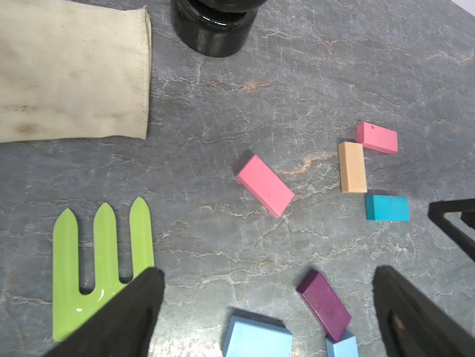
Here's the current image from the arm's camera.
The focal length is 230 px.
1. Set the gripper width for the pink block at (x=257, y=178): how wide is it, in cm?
3.1 cm
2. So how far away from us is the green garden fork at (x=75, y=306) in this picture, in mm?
175 mm
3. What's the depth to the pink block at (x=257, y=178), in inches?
9.4 in
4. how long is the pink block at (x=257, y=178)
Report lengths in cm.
6.0 cm
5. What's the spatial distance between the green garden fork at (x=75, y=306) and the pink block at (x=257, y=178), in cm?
17.4 cm
